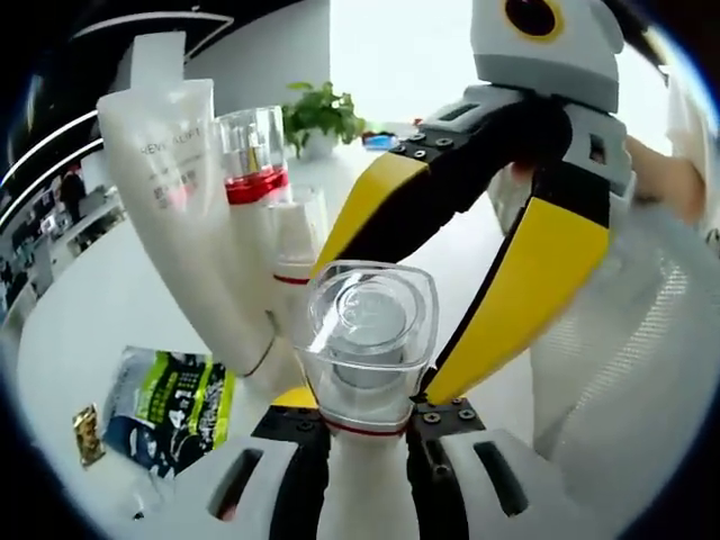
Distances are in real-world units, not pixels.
**Question:** How far off is the spot at pixel (317, 164) from the spot at pixel (192, 215)?
**Answer:** approx. 770mm

**Question:** What is the distance between the camera and the spot at pixel (288, 312)?
**Answer:** approx. 130mm

**Question:** Tell me how far it is between the spot at pixel (345, 213) and the spot at pixel (462, 132).
**Answer:** approx. 51mm

**Question:** What is the distance between the camera and the spot at pixel (462, 132)?
**Answer:** approx. 68mm

